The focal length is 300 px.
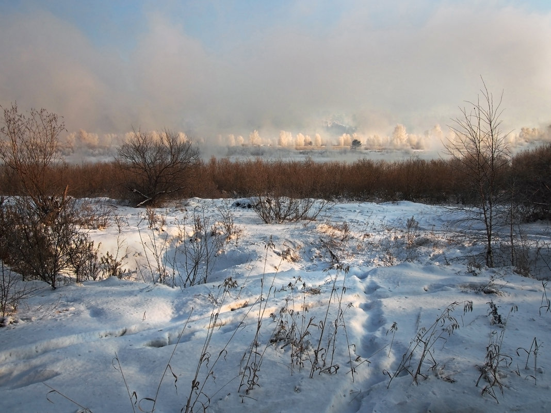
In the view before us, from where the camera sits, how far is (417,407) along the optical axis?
5.82 ft

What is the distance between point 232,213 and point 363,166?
12.8m

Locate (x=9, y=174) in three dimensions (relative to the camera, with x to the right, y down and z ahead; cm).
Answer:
(-539, -65, 610)

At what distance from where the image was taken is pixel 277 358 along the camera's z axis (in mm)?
2254

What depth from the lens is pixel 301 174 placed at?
19.5 m

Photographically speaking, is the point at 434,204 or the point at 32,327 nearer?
the point at 32,327

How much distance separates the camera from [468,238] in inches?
323

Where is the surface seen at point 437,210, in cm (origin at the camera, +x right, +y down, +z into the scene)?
(727, 18, 1352)

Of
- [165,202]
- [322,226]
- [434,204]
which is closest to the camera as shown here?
[322,226]

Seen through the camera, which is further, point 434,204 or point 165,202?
point 434,204

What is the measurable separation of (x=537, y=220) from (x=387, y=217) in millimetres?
4980

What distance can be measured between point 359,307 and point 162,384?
2163mm

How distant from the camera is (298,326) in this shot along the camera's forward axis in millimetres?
2773

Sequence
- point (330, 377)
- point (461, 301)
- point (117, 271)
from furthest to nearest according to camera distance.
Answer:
point (117, 271) > point (461, 301) > point (330, 377)

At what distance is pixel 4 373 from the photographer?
6.75 ft

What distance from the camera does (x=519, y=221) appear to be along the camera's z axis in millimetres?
10320

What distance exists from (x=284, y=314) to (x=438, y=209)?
42.9 ft

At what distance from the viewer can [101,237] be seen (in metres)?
5.95

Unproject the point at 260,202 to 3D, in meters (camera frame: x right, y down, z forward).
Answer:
(-0.46, -0.13, 9.14)

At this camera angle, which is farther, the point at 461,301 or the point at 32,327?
the point at 461,301

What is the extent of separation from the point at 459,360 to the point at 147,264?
535cm

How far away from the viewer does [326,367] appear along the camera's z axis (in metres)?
2.17

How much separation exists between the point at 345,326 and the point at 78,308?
8.63 feet
